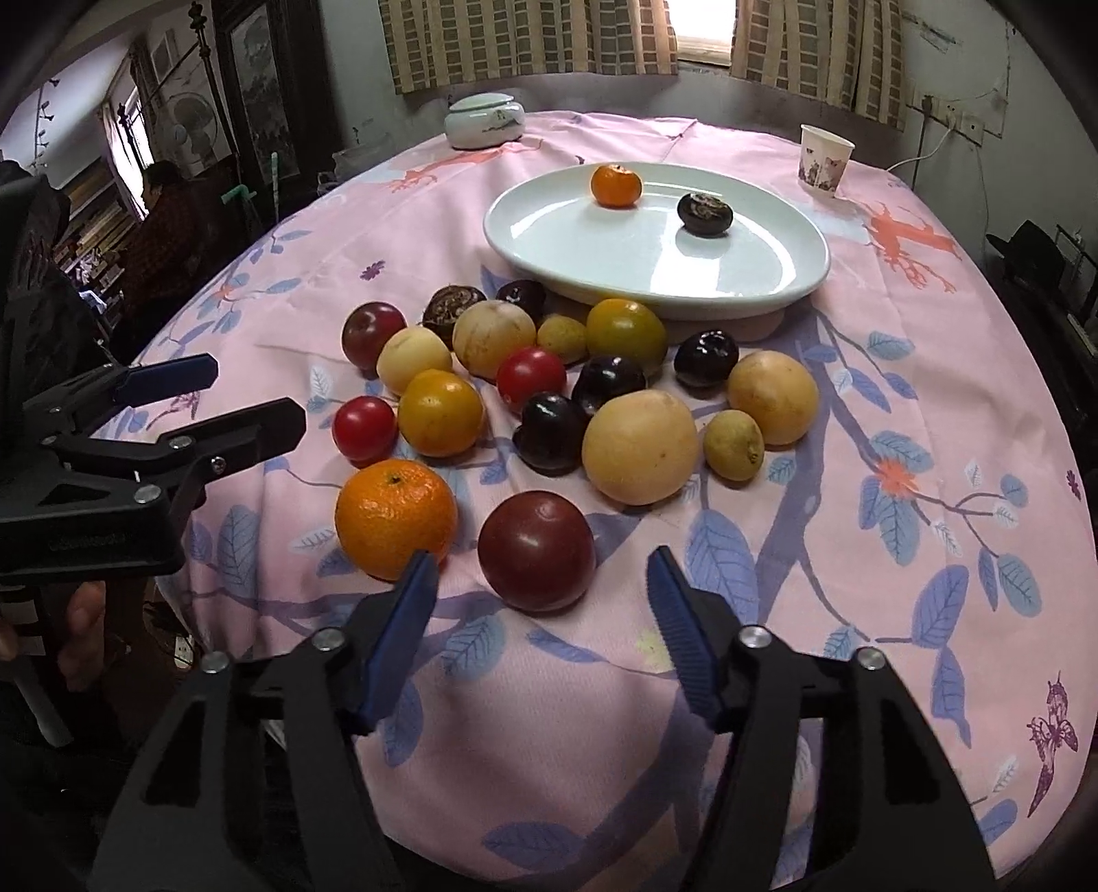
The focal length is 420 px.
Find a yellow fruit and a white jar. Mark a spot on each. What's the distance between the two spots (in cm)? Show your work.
Yellow fruit: at (440, 413), depth ≈ 17.0 cm
White jar: at (486, 119), depth ≈ 50.8 cm
Gap across the image ≈ 50.4 cm
Depth gap = 50.8 − 17.0 = 33.8 cm
Total distance = √(gap across the image² + depth gap²) = √(50.4² + 33.8²) = 60.7 cm
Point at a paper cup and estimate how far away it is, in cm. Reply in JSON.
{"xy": [825, 153], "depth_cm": 31.8}
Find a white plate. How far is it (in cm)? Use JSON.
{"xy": [592, 252], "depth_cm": 27.7}
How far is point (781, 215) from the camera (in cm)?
27.1
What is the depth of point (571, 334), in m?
0.20
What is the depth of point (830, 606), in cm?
12.7
